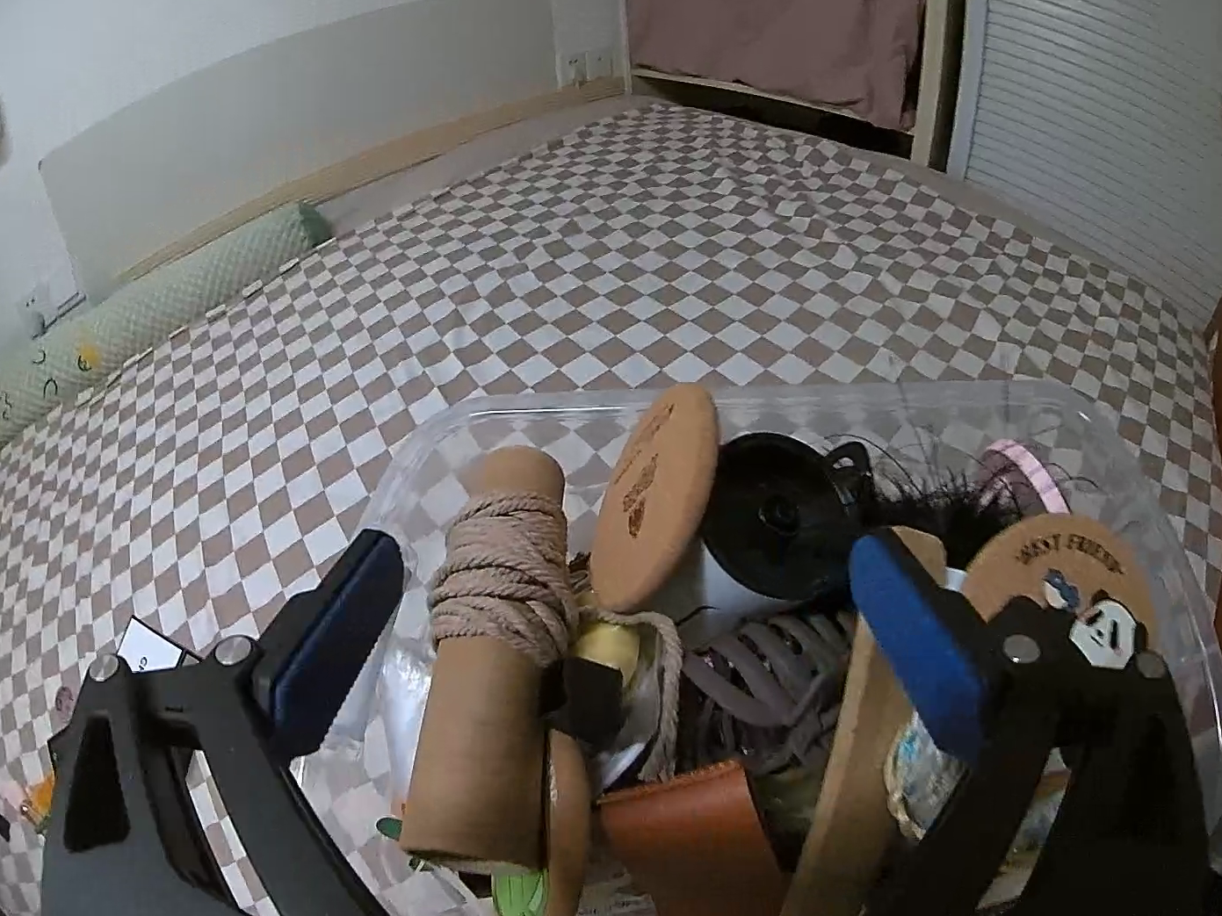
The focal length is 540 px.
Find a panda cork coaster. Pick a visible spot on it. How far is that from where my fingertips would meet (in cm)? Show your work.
Where the fingertips would meet: at (620, 520), depth ≈ 13.1 cm
Panda cork coaster: at (659, 489), depth ≈ 19.6 cm
Ahead = object depth - fingertip depth = 19.6 - 13.1 = 6.5 cm
Right of the fingertips ≈ 1.4 cm
Down from the fingertips ≈ 0.6 cm
Distance = √(ahead² + right² + down²) = √(6.5² + 1.4² + 0.6²) = 6.7 cm
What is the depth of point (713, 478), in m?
0.174
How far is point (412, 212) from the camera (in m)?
0.906
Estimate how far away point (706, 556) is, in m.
0.174
